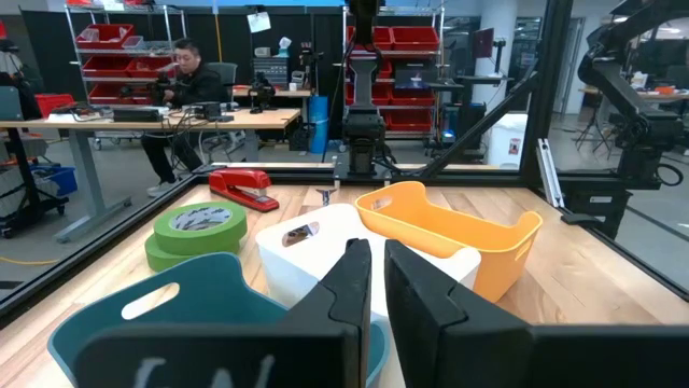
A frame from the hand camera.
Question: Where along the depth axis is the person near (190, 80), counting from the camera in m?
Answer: 2.75 metres.

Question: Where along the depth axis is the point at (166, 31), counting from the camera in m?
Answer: 4.32 metres.

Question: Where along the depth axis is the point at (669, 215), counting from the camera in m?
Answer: 2.65 metres.

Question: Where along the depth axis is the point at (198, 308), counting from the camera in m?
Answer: 0.32 metres.

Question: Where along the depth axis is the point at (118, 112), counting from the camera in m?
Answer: 2.08 metres.

